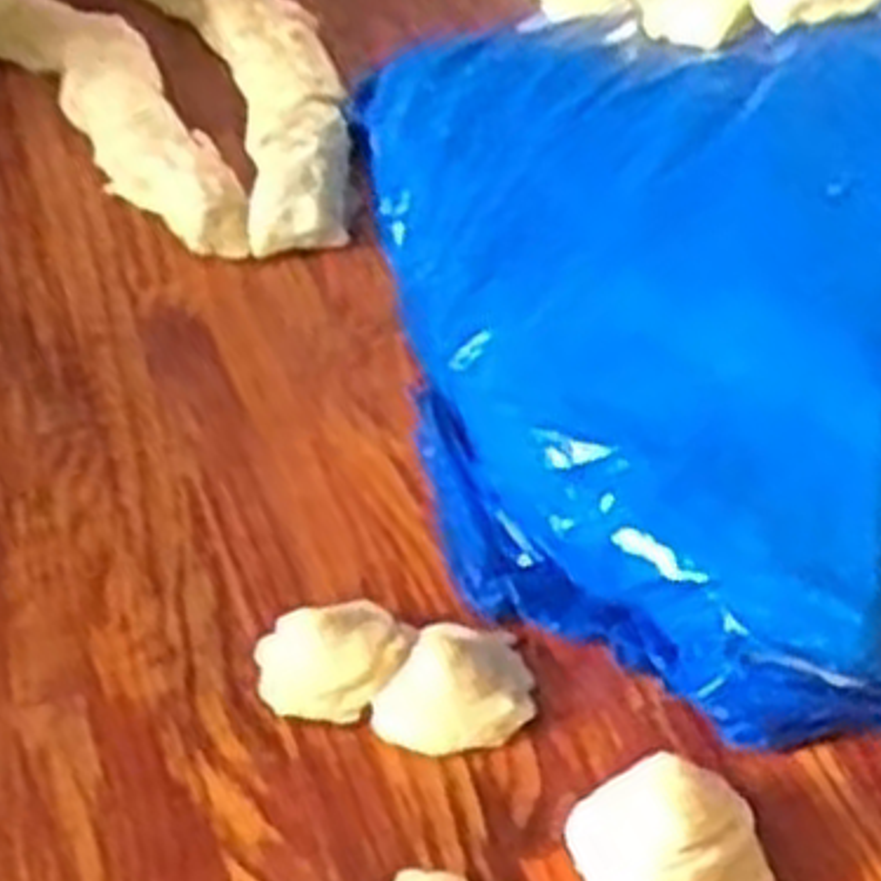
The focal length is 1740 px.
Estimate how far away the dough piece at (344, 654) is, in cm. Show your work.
Edge pixels: (253, 653), (408, 653)
True span ~ 8.2 cm
Span in pixels = 408 - 253 = 155 px
Distance from the camera = focal length * true span / span in pixels = 1740 * 8.2 / 155 = 92.1 cm
